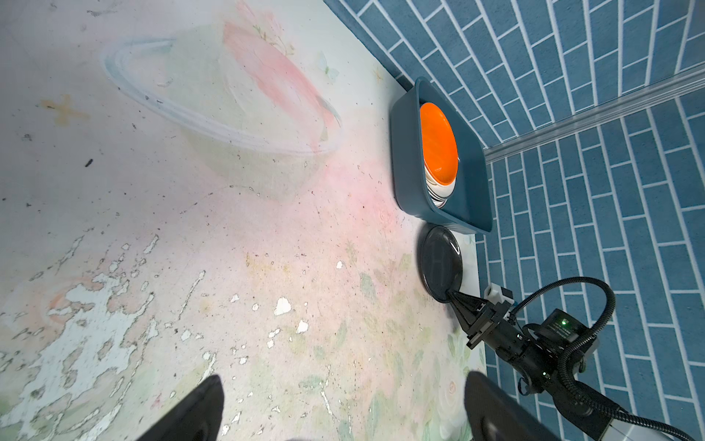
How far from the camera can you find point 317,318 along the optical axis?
309 millimetres

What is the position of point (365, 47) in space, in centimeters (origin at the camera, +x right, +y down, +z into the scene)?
(4.2, -34.4, 47.0)

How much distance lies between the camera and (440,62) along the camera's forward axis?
528mm

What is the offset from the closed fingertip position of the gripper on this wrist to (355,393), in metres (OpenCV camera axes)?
(0.017, 0.141, 0.241)

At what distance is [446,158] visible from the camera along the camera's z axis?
0.499 m

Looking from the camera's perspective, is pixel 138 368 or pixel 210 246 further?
pixel 210 246

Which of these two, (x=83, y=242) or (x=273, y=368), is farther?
(x=273, y=368)

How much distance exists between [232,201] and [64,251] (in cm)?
12.4

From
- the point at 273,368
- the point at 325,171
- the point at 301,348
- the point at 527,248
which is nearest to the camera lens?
the point at 273,368

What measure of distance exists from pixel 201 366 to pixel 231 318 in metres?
0.044

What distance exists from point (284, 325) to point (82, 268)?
0.565 ft

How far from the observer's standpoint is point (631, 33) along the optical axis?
18.23 inches

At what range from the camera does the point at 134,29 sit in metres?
0.221

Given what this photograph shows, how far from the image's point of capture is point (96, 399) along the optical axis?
0.173 meters

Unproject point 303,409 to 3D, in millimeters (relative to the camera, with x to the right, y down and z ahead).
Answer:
(-45, 177, 279)

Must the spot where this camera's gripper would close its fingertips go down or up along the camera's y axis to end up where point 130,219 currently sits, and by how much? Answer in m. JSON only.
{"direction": "up", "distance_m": 0.067}

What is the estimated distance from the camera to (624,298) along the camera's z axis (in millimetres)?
549

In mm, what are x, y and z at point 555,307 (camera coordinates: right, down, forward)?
(546, 157, 633)

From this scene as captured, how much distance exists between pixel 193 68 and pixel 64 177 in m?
0.148

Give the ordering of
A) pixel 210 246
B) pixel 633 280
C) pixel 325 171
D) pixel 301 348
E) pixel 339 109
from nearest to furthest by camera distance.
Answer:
pixel 210 246, pixel 301 348, pixel 325 171, pixel 339 109, pixel 633 280

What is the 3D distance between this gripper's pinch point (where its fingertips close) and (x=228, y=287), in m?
0.188

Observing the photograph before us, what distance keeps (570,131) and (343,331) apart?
2.647 ft

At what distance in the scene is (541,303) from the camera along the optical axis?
0.656m

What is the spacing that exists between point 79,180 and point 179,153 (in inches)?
2.83

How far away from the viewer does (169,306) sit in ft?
0.687

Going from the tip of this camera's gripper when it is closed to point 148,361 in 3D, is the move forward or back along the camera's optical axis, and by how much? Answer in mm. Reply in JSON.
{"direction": "forward", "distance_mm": 101}
